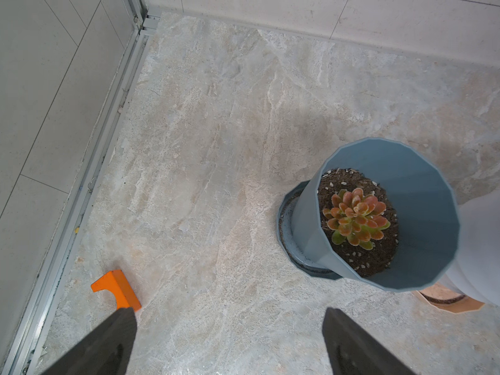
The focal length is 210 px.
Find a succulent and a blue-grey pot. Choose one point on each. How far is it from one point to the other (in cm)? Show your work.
Succulent: pixel (357, 222), depth ≈ 22.5 cm
Blue-grey pot: pixel (420, 193), depth ≈ 22.8 cm
Difference across the image ≈ 7.6 cm
Depth difference = 22.8 - 22.5 = 0.3 cm
Straight-line distance = √(difference across the image² + depth difference²) = √(7.6² + 0.3²) = 7.6 cm
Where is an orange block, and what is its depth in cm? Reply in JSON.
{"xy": [113, 283], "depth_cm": 26.4}
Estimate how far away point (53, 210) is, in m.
0.34
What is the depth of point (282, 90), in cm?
37.6
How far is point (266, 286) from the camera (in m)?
0.30
